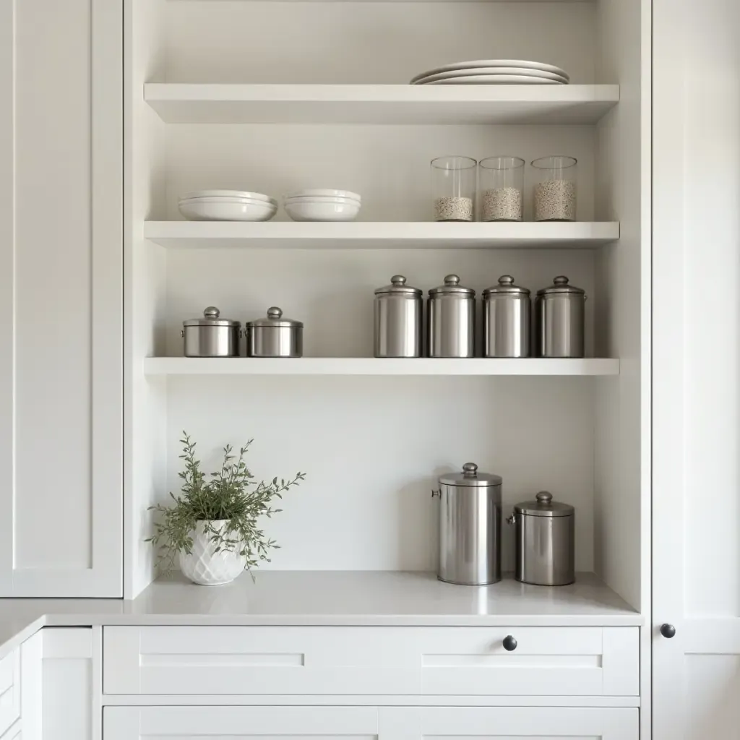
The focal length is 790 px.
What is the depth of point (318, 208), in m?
2.09
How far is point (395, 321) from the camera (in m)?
2.14
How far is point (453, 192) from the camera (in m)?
2.16
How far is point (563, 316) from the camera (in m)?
2.13
